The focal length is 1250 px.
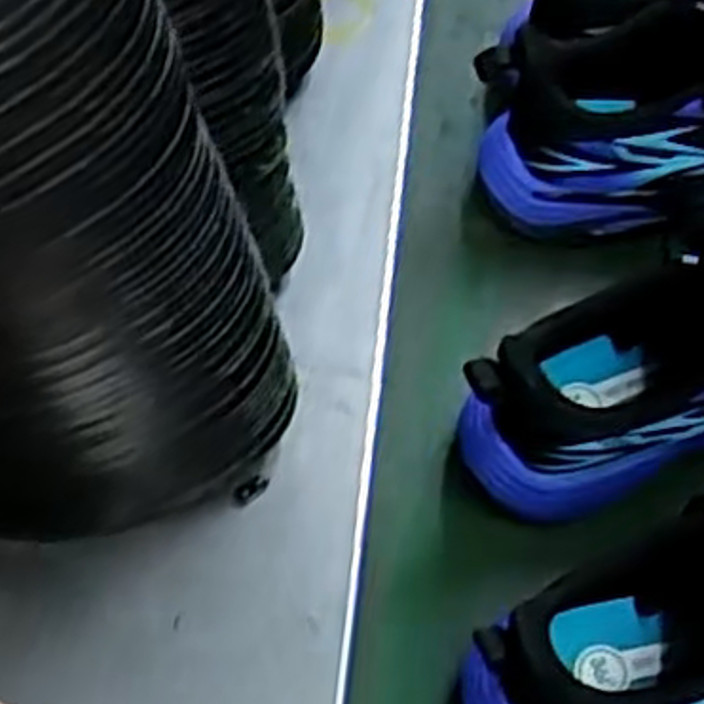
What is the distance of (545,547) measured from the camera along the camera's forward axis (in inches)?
19.74

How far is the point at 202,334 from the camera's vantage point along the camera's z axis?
409 mm

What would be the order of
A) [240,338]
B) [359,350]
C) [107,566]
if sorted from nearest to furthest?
[240,338] → [107,566] → [359,350]

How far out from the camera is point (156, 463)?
44.8cm

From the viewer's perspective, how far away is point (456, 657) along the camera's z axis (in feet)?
1.60

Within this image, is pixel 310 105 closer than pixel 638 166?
No

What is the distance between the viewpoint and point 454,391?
553 millimetres

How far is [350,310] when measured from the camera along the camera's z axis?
0.54 metres

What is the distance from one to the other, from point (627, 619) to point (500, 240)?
19.5 cm

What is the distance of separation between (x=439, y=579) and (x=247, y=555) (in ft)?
0.27

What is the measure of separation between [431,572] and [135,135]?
0.24 m

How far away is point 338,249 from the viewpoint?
55.5cm

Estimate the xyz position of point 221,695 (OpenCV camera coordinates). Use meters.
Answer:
(-0.047, 0.124, 0.447)

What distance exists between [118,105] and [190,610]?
0.21m

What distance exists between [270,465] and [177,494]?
4.3 centimetres

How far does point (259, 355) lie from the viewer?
443mm

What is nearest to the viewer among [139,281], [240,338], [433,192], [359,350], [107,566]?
[139,281]

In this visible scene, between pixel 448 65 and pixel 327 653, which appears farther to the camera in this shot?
pixel 448 65

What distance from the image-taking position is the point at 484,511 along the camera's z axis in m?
0.51

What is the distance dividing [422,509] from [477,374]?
3.96 inches

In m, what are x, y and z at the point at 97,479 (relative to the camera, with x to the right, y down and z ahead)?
(-0.090, 0.045, 0.444)

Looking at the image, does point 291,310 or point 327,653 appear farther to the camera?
point 291,310

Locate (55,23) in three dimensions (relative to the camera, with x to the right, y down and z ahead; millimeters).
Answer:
(-71, -78, 301)
